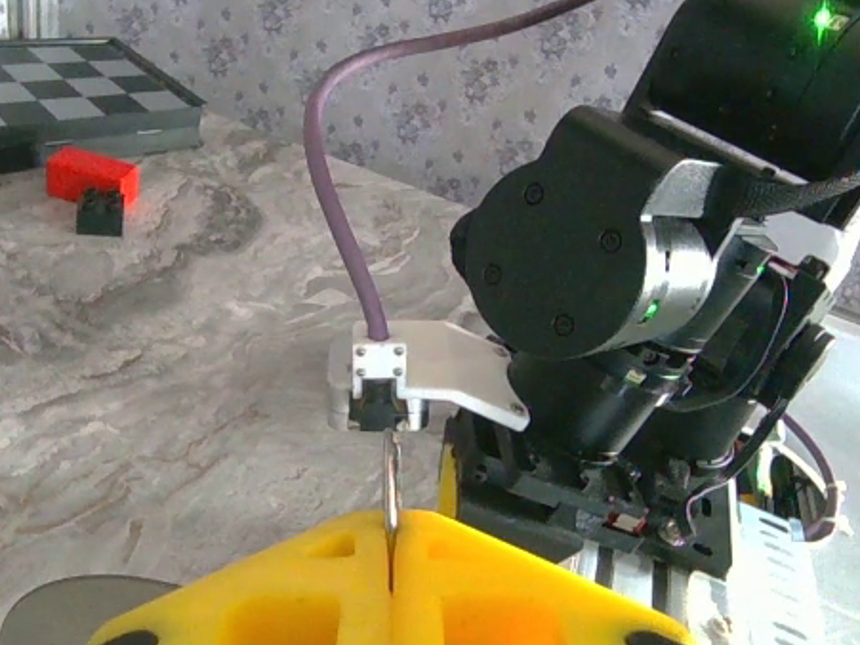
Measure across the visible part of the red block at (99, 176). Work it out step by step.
Physical size ≈ 6.8 cm
Edge pixels: (46, 171), (138, 181)
Apparent size = sqrt((138 - 46)^2 + (181 - 171)^2) = 93 px
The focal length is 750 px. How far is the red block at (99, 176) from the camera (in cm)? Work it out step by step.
Depth = focal length * physical size / apparent size = 750 * 6.8 / 93 = 54.8 cm
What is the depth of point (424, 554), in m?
0.08
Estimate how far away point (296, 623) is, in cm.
7.2
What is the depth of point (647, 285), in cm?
19.8
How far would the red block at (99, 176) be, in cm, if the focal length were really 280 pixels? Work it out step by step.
Depth = focal length * physical size / apparent size = 280 * 6.8 / 93 = 20.5 cm
